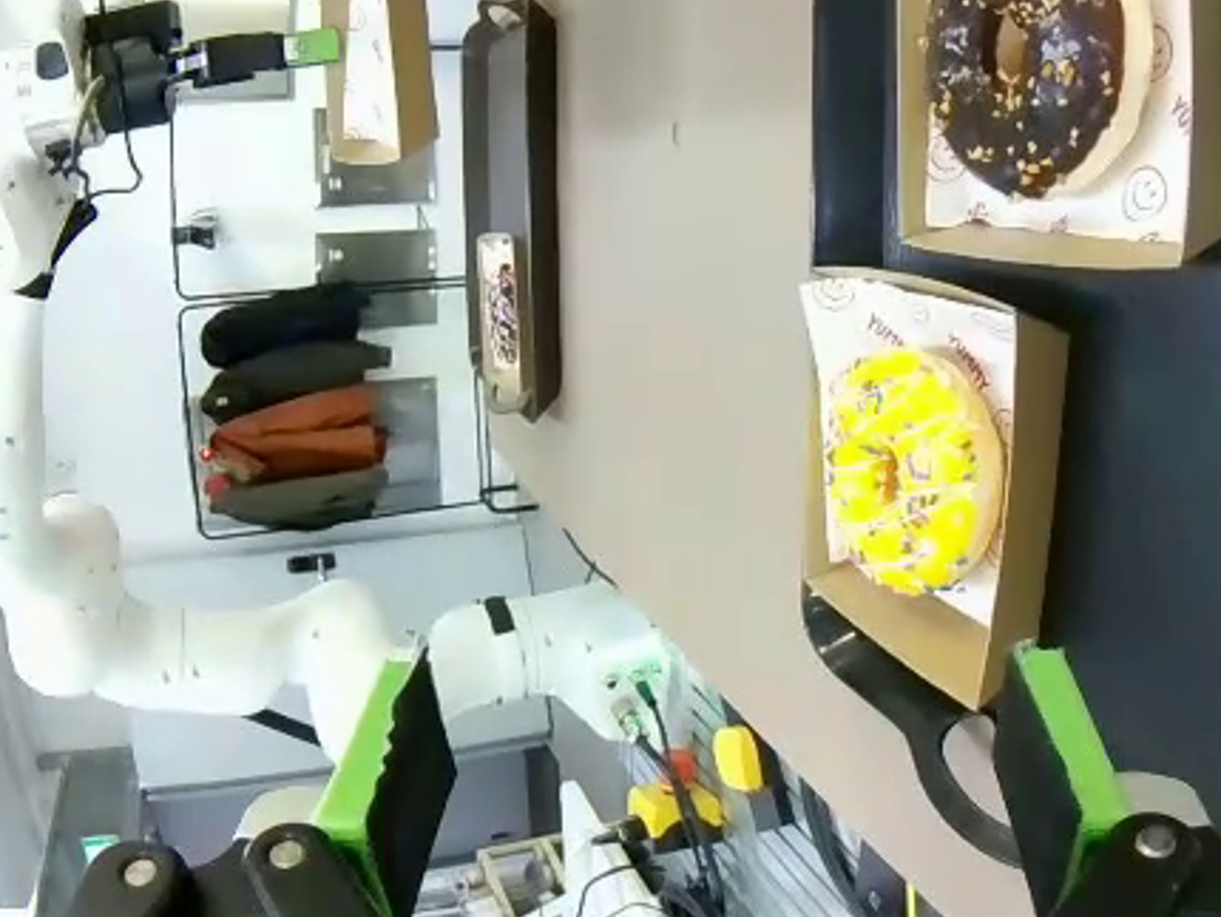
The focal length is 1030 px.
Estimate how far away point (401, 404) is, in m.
4.276
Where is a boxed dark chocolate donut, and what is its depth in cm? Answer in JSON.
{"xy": [1057, 49], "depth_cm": 27.9}
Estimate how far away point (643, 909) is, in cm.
109.9
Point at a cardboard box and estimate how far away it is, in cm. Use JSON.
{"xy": [390, 26], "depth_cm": 58.7}
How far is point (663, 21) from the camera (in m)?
0.642
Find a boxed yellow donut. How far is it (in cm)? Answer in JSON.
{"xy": [938, 381], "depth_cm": 36.5}
